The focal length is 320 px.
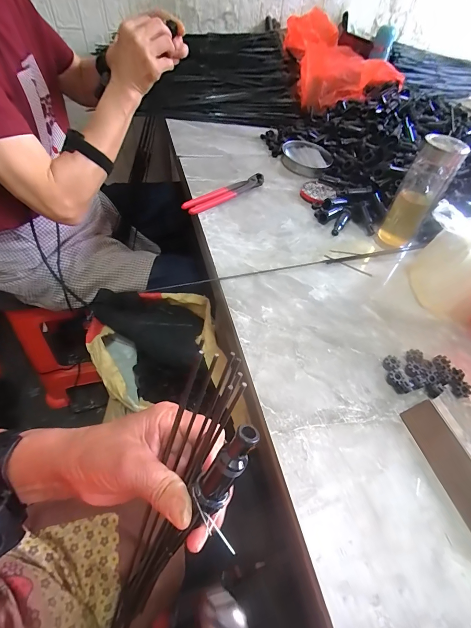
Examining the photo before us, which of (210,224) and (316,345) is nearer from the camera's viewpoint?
(316,345)

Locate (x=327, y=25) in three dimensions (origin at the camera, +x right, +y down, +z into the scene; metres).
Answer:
(0.324, -1.014, 1.107)

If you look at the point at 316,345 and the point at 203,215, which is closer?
the point at 316,345

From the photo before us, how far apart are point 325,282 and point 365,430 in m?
0.235

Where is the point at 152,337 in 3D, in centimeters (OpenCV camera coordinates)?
(-17.7, 5.0, 67.2)

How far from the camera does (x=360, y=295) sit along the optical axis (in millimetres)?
486

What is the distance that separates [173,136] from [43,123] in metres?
0.303

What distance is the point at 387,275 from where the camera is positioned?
20.82 inches

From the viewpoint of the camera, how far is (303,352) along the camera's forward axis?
16.12 inches

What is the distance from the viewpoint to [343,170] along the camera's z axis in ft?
2.288

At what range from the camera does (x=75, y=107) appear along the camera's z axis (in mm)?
819

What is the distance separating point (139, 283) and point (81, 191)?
224mm

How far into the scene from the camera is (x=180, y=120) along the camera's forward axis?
87.6cm

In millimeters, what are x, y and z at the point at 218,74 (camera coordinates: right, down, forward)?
(-53, -723, 952)

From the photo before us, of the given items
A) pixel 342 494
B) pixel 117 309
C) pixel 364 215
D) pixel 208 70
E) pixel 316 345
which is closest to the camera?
pixel 342 494

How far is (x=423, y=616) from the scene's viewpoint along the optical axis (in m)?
0.253

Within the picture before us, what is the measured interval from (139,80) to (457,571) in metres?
0.736

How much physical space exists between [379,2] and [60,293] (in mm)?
1542

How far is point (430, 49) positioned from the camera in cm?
138.7

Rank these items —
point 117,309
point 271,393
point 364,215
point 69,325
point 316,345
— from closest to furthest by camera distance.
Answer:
point 271,393 → point 316,345 → point 364,215 → point 117,309 → point 69,325

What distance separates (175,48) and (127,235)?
0.452 meters

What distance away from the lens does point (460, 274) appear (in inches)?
16.95
